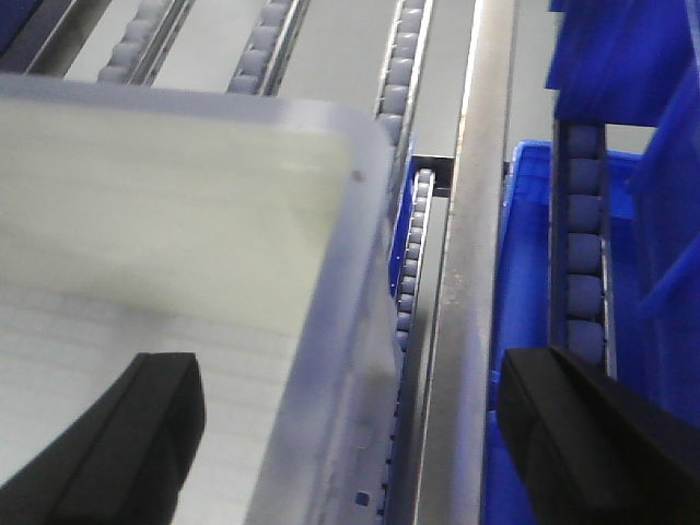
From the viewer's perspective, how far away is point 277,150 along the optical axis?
228 millimetres

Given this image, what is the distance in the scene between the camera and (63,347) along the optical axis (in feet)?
1.356

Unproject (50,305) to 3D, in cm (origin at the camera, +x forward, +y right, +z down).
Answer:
(43.1, -23.7, 4.7)

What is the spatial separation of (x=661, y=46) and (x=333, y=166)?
0.290 meters

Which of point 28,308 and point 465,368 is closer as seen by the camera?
point 465,368

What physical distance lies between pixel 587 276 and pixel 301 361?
31.7 cm

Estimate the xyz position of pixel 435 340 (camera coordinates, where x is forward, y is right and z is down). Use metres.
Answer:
(0.353, 0.056, 0.062)

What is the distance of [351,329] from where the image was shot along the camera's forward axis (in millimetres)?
179

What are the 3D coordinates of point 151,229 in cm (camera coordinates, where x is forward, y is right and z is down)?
(30.9, -11.3, -1.0)

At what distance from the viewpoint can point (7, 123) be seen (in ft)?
0.834

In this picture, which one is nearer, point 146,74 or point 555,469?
point 555,469

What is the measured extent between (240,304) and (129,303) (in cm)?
10.4

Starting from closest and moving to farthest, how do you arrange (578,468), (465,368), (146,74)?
1. (578,468)
2. (465,368)
3. (146,74)

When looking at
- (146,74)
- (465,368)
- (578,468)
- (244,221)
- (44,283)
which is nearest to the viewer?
(578,468)

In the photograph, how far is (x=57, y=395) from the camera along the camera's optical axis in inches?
15.38

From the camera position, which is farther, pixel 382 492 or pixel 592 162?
pixel 592 162

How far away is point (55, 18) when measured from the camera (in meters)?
0.589

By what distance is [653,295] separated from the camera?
1.118 feet

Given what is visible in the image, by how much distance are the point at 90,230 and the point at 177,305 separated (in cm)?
9.5

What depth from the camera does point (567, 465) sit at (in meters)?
0.083

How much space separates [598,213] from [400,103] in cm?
19.8

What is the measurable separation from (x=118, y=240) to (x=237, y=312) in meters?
0.097

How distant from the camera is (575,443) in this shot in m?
0.087
